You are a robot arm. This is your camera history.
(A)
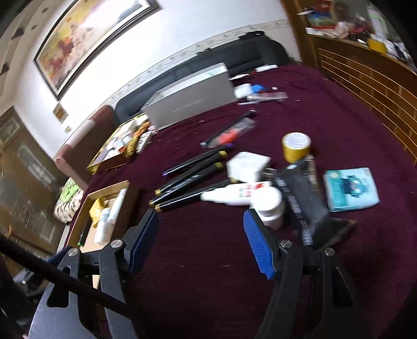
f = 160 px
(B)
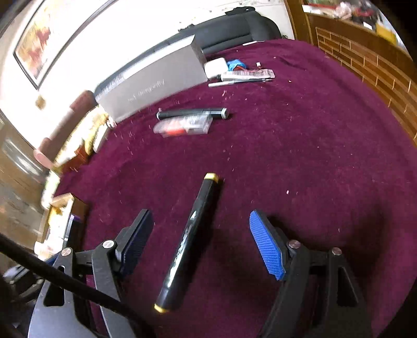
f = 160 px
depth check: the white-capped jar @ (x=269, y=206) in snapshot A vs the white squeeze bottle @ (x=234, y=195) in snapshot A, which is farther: Depth comparison of the white-capped jar @ (x=269, y=206) in snapshot A and the white squeeze bottle @ (x=234, y=195) in snapshot A: the farther is the white squeeze bottle.
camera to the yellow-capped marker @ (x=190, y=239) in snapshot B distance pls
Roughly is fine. The camera depth at the yellow-capped marker @ (x=190, y=239) in snapshot B is 14 cm.
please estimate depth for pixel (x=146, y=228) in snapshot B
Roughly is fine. The z-distance from the camera to pixel (x=146, y=228) in snapshot B is 10 cm.
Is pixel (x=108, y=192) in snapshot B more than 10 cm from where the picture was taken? Yes.
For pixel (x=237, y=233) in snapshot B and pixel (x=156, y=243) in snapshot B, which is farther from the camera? Of the two, pixel (x=237, y=233) in snapshot B and pixel (x=156, y=243) in snapshot B, the farther is pixel (x=156, y=243) in snapshot B.
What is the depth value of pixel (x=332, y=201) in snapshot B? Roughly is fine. Measured from the camera, pixel (x=332, y=201) in snapshot B is 11 cm away.
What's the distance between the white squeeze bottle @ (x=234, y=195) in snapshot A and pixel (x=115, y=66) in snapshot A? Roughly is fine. The distance of the white squeeze bottle @ (x=234, y=195) in snapshot A from pixel (x=115, y=66) in snapshot A is about 194 cm.
